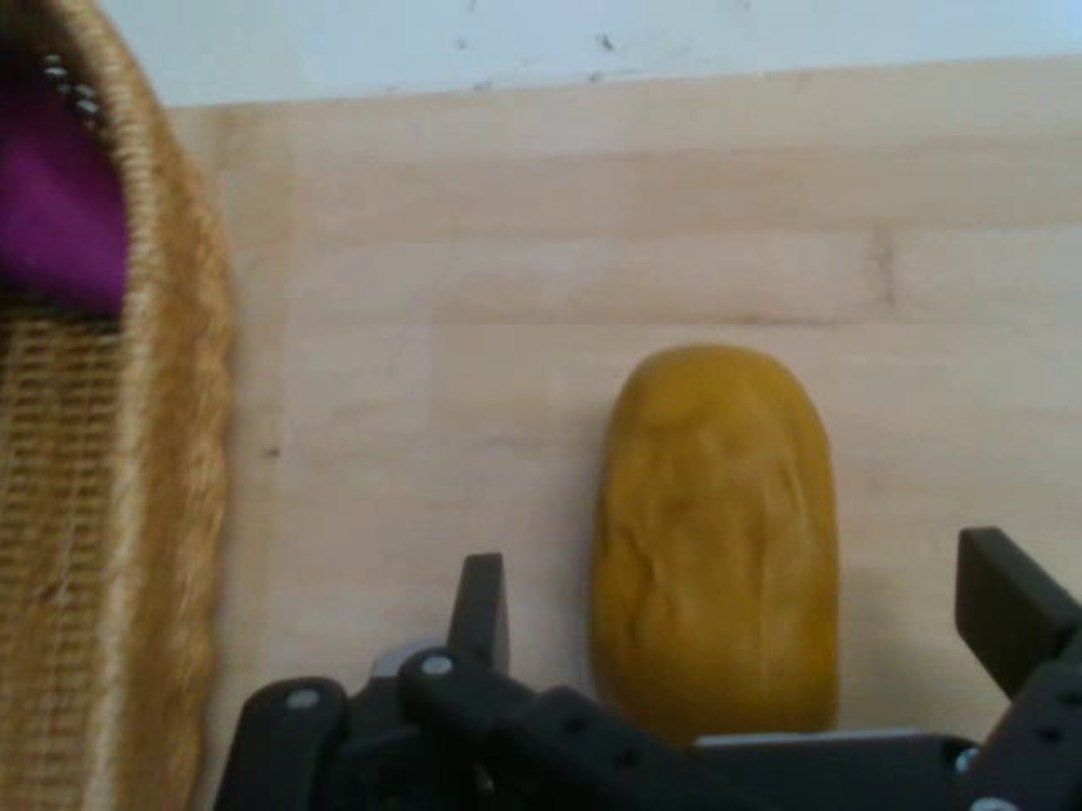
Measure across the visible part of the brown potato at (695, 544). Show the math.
Physical size ≈ 4.8 cm
Edges: (592, 544), (837, 544)
Apparent size = 837 - 592 = 245 px
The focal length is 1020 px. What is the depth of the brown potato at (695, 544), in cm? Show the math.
Distance from the camera = focal length · physical size / apparent size = 1020 · 4.8 / 245 = 20.0 cm
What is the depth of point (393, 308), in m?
0.284
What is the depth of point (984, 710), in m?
0.232
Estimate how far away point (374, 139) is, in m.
0.299
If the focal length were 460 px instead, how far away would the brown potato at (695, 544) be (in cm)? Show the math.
Distance from the camera = focal length · physical size / apparent size = 460 · 4.8 / 245 = 9.0 cm
